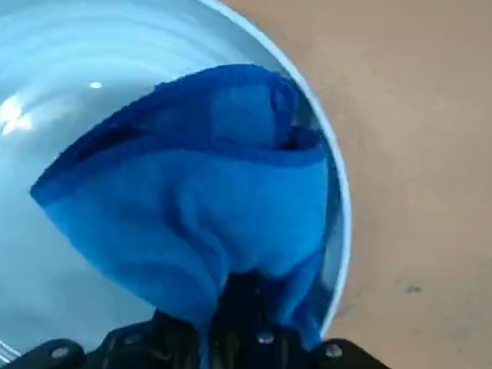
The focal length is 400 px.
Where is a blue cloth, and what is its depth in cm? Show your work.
Position in the image: (196, 187)
Endpoints: (172, 314), (185, 77)
Size in pixels = √((185 − 172)² + (314 − 77)²) = 237 px
Actual size ≈ 8.4 cm
Distance = focal length × actual size / size in pixels = 400 × 8.4 / 237 = 14.2 cm
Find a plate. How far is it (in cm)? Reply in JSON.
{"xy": [20, 61], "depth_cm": 16.0}
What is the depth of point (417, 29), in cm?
17.0
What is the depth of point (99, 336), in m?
0.176
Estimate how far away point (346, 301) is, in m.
0.184
